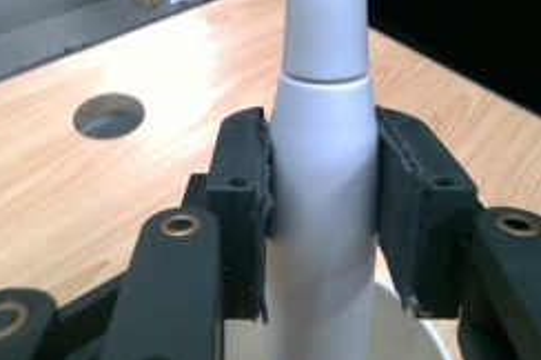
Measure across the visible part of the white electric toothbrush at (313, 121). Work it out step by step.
True size ≈ 2.0 cm
Opposite edges: (271, 121), (375, 123)
Apparent size = √((375 - 271)² + (123 - 121)²) = 104 px
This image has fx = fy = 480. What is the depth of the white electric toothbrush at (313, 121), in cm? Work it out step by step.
Depth = focal length × true size / apparent size = 480 × 2.0 / 104 = 9.2 cm
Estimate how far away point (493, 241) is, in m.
0.066
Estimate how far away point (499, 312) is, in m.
0.060
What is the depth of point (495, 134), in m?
0.354
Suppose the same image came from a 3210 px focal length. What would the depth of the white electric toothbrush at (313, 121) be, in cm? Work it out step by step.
Depth = focal length × true size / apparent size = 3210 × 2.0 / 104 = 61.7 cm
